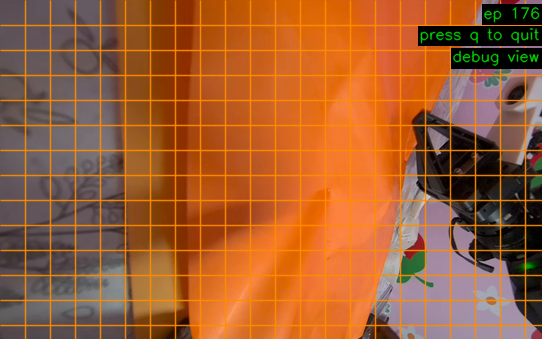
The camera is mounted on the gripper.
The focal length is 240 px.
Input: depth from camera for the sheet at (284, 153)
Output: About 9.5cm from the camera.
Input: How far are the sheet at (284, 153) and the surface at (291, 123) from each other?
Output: Looks like 1.1cm.
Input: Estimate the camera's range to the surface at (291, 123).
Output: Approximately 9.0cm.
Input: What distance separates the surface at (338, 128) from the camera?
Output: The surface at (338, 128) sits about 11.3cm away.
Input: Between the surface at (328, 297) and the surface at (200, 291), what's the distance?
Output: Close to 13.7cm.
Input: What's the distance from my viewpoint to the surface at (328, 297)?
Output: Somewhere near 18.9cm.
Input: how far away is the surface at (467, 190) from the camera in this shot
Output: The surface at (467, 190) sits about 19.8cm away.
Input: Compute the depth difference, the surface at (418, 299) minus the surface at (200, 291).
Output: My estimate is 51.9cm.
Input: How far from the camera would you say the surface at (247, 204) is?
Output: It's roughly 9.3cm from the lens.
